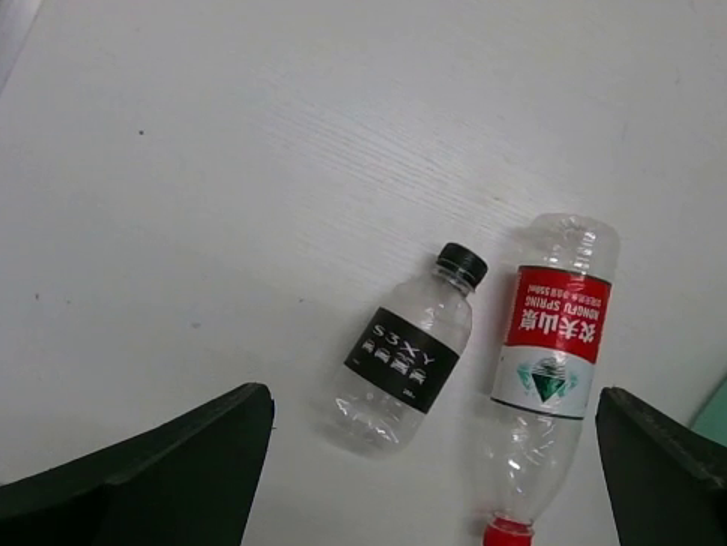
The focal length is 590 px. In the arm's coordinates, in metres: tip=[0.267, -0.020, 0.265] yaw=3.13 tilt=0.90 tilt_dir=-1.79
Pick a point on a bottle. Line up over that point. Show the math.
Bottle: pixel (391, 378)
Spot straight below the gripper: (358, 357)
Gap right in the image ≈ 0.018 m
Gap up in the image ≈ -0.012 m
Image right, in the arm's axes = (cos(yaw), sin(yaw)) = (cos(3.13), sin(3.13)) = (-1.000, 0.012)
Image up, in the arm's axes = (-sin(yaw), cos(yaw)) = (-0.012, -1.000)
Move = gap right × image right + gap up × image up = 0.018 × (-1.000, 0.012) + (-0.012) × (-0.012, -1.000) = (-0.018, 0.012) m
Target = tip + move = (0.267, -0.020) + (-0.018, 0.012) = (0.249, -0.008) m
Length of the move = √((-0.018)² + 0.012²) = 0.022 m
Lined up already (within 0.02 m)? 0.022 ≥ 0.02, so no
